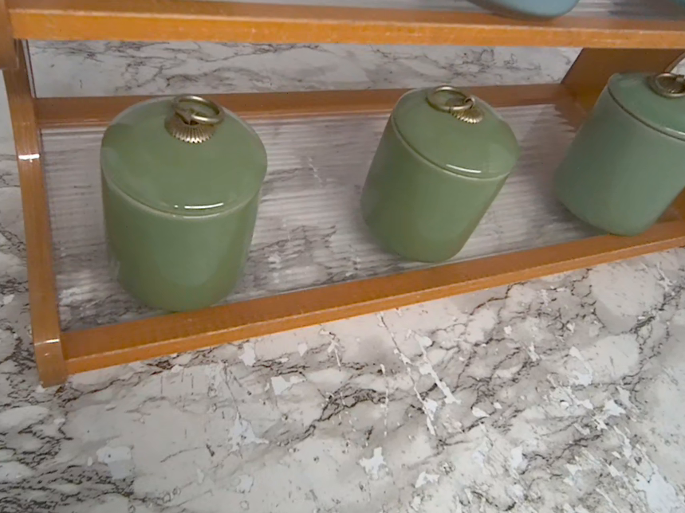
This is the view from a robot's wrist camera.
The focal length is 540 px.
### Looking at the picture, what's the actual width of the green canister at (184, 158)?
about 6.8 centimeters

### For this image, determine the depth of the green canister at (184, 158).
about 22.7 centimeters

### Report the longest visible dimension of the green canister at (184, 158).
about 9.6 centimeters

